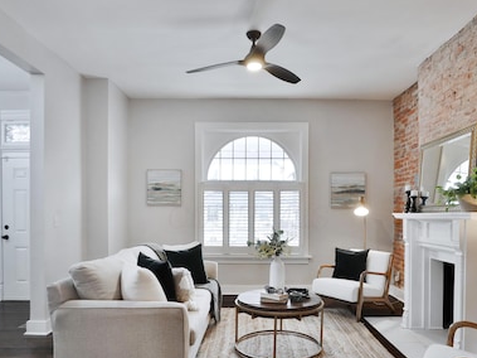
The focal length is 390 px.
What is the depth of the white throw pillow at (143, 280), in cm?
280.3
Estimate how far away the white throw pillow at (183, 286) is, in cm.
334.8
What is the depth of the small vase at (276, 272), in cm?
379.3
